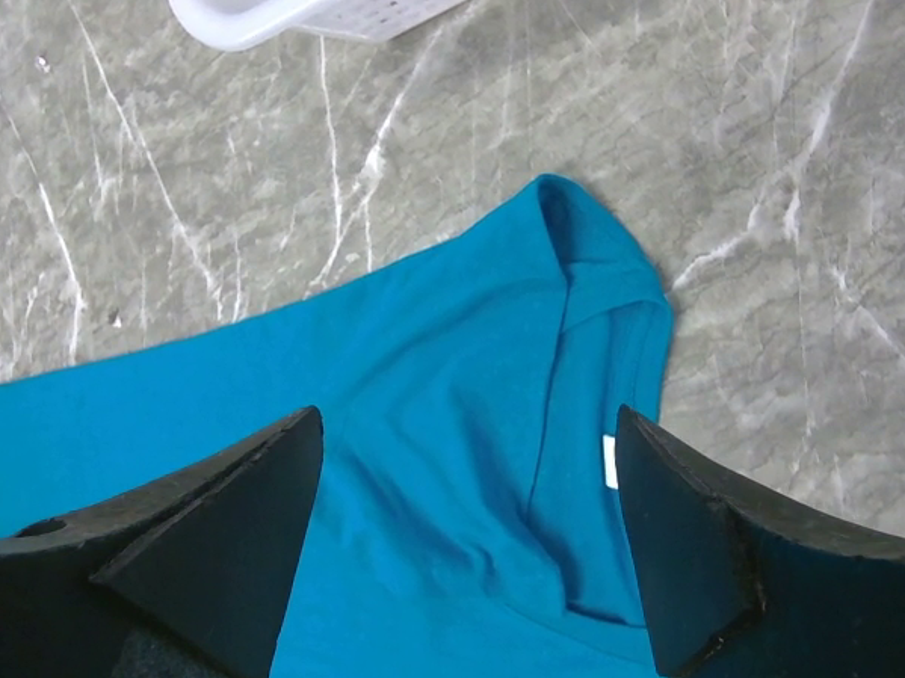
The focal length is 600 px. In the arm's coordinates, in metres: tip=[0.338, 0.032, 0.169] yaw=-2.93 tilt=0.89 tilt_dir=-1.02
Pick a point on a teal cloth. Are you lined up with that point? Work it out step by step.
Teal cloth: pixel (466, 586)
Where the gripper would land, going straight down: (600, 373)
Error right in the image ≈ -0.074 m
Error up in the image ≈ -0.120 m
Image right, in the arm's axes = (cos(yaw), sin(yaw)) = (cos(-2.93), sin(-2.93)) = (-0.978, -0.210)
Image up, in the arm's axes = (-sin(yaw), cos(yaw)) = (0.210, -0.978)
Move = error right * image right + error up * image up = -0.074 * (-0.978, -0.210) + (-0.120) * (0.210, -0.978) = (0.047, 0.133) m
New position = tip + move = (0.338, 0.032) + (0.047, 0.133) = (0.385, 0.165) m
Distance to move = sqrt(0.047^2 + 0.133^2) = 0.141 m
Lined up (within 0.02 m)? 0.141 >= 0.02, so no
